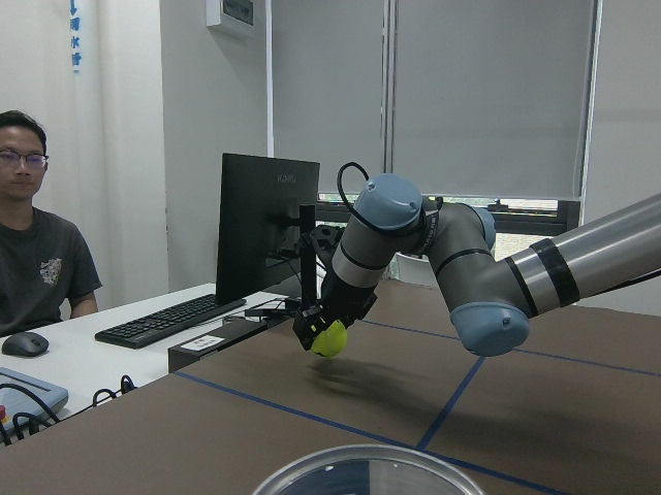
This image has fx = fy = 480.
what is distance of the point at x=89, y=68 to the camera
(1) 19 ft
(2) 12 ft
(3) 7 ft
3
How far from the camera would you say the point at x=620, y=93 is?
(1) 5 ft
(2) 7 ft
2
Who's farther from the camera here, the point at x=392, y=370 or the point at x=406, y=241?
(1) the point at x=392, y=370
(2) the point at x=406, y=241
1
distance camera the point at x=128, y=232
(1) 8 ft
(2) 5 ft
1
the point at x=599, y=135 further from lens than the point at x=315, y=386
(1) Yes
(2) No
1
Could you tell me how far apart the point at x=392, y=370 and the point at x=599, y=135 really are?
(1) 23 ft
(2) 12 ft
(3) 3 ft
(4) 6 ft
4
